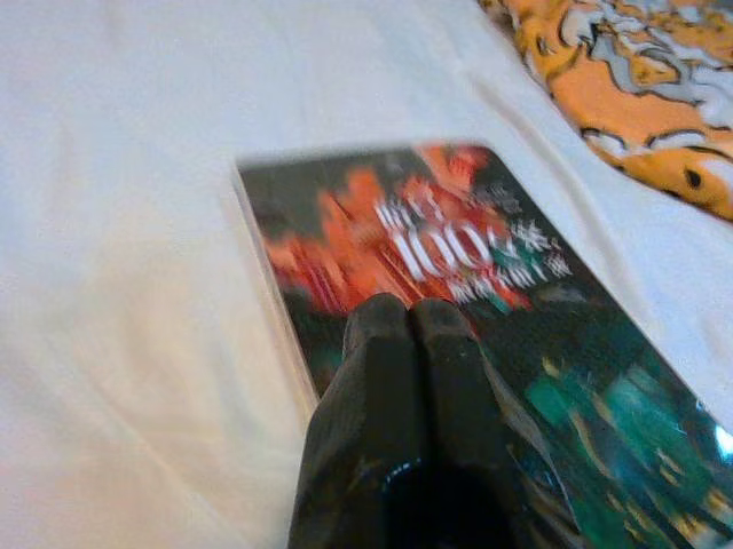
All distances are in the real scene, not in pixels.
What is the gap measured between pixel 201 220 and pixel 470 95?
0.806 feet

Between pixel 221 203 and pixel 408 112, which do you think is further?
pixel 408 112

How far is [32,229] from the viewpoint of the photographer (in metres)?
0.18

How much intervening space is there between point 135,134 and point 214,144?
39 mm

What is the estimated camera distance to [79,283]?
0.568 feet

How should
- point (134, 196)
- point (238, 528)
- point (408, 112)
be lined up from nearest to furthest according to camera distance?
1. point (238, 528)
2. point (134, 196)
3. point (408, 112)

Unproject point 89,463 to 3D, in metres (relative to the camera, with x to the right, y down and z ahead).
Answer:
(-0.082, 0.055, 0.136)

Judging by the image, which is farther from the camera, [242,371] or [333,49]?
[333,49]

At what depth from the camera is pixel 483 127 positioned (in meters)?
0.33

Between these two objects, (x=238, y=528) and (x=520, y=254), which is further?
(x=520, y=254)

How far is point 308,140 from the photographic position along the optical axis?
266 millimetres

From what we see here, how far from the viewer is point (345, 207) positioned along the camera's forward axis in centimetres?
22.6

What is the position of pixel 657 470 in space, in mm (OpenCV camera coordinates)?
(110, 74, 176)

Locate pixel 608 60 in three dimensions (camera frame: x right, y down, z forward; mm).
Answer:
(228, -205, 439)

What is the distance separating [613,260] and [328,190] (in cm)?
16.5

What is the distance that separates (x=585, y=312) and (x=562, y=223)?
0.235 feet

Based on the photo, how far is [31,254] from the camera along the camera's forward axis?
177 mm

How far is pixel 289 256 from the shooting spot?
19.9cm

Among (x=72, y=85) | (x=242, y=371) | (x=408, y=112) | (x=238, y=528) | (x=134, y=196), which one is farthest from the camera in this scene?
(x=408, y=112)

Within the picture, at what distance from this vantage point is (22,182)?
0.654 feet

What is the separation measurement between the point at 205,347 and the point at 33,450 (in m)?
0.06

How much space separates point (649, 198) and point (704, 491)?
0.673 ft

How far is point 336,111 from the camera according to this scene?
0.30 metres
